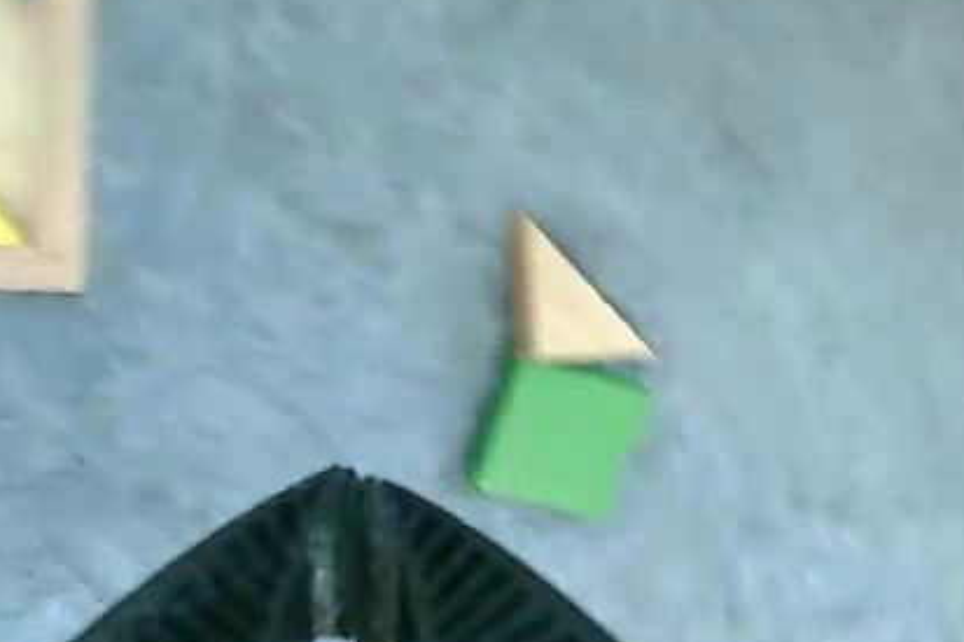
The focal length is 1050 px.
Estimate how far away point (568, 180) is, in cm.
24.9
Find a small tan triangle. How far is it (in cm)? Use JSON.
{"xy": [570, 316], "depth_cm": 24.8}
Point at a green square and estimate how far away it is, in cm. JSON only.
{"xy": [563, 430], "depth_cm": 25.4}
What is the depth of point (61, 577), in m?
0.26
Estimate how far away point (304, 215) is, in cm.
24.3
